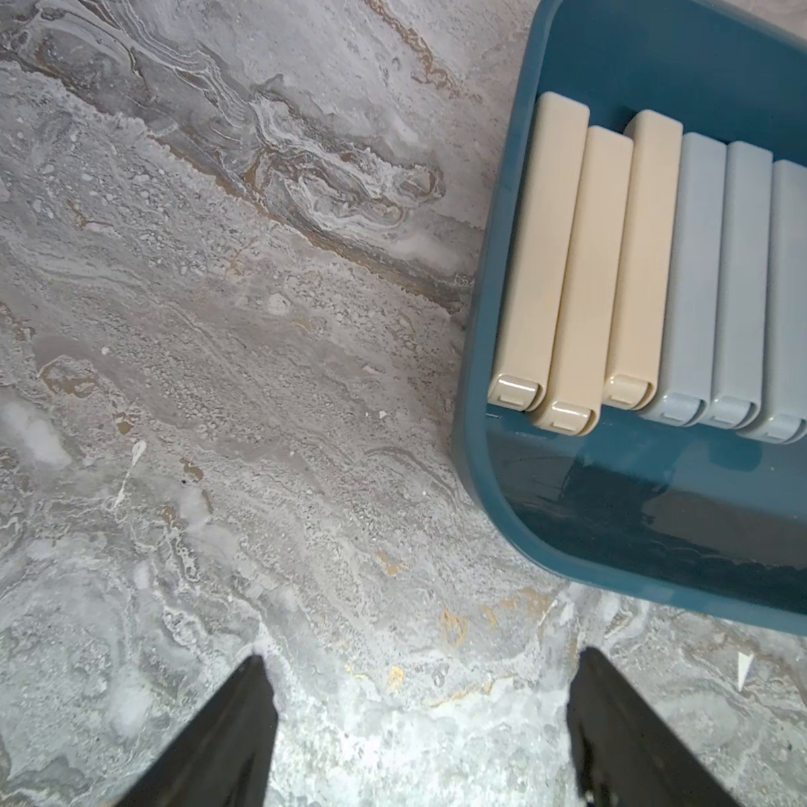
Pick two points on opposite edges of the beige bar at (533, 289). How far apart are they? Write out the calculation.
Actual size ~ 14.3 cm
Opposite edges: (515, 408), (563, 97)
Size in pixels = sqrt((563 - 515)**2 + (408 - 97)**2) = 315 px
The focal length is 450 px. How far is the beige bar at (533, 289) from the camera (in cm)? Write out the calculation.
Depth = focal length * actual size / size in pixels = 450 * 14.3 / 315 = 20.4 cm
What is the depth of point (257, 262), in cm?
21.8
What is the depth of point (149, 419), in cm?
20.0
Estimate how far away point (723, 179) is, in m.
0.230
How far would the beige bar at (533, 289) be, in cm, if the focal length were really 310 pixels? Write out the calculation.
Depth = focal length * actual size / size in pixels = 310 * 14.3 / 315 = 14.1 cm
